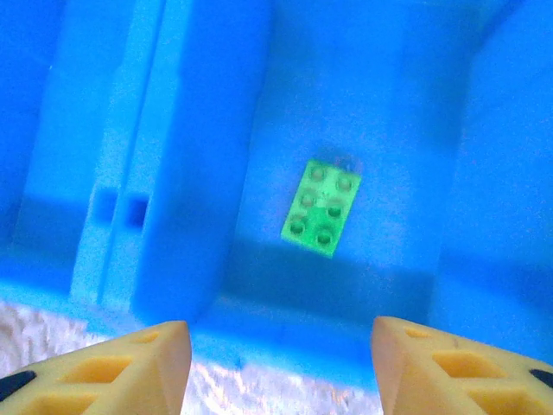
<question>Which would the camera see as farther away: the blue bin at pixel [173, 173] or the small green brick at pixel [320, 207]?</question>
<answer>the small green brick</answer>
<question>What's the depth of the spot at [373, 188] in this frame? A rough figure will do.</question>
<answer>21cm</answer>
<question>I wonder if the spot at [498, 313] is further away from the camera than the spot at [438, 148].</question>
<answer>no</answer>
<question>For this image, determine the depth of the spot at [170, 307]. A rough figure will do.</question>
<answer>14cm</answer>
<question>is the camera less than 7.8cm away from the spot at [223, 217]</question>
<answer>no</answer>
